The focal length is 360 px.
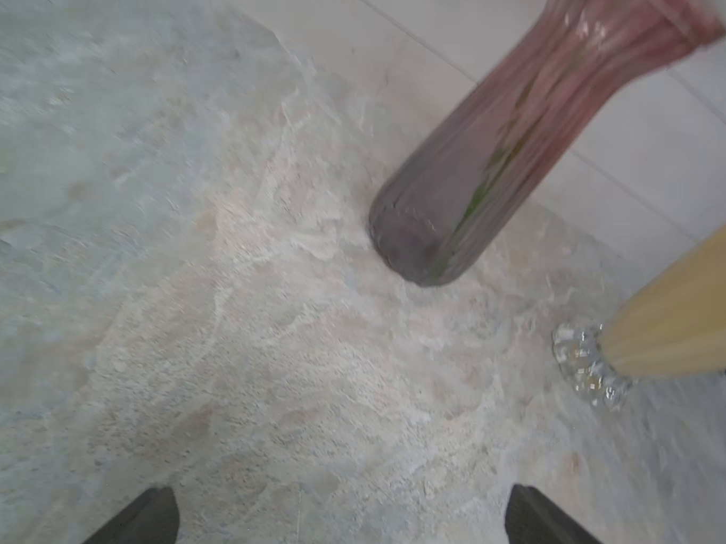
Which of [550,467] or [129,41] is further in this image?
[129,41]

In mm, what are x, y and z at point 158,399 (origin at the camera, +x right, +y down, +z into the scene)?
(-100, 58, 166)

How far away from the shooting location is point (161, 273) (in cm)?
20.2

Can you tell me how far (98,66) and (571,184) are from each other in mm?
608

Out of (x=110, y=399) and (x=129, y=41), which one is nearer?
(x=110, y=399)

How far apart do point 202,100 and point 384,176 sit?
6.94 inches

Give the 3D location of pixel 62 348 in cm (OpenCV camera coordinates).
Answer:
(-14.1, 3.4, 15.8)

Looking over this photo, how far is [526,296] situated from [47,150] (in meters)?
0.407

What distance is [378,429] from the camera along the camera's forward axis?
215 millimetres

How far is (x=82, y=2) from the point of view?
0.975 ft

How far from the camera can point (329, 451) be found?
0.192m

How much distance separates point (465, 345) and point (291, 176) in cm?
19.5

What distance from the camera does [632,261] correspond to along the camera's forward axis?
1.910ft

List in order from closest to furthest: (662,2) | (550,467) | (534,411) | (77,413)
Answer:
(77,413)
(662,2)
(550,467)
(534,411)

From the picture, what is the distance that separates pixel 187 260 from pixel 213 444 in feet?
0.340

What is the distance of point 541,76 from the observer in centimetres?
22.3

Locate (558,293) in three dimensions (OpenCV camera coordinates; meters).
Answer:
(0.220, 0.025, 0.415)

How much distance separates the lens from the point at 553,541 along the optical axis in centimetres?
7.3

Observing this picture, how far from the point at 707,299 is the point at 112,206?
410mm

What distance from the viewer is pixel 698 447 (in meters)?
0.382

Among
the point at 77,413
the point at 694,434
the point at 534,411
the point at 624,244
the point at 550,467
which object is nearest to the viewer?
the point at 77,413

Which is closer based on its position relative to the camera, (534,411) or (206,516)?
(206,516)

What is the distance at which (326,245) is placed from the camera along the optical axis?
27.9 centimetres
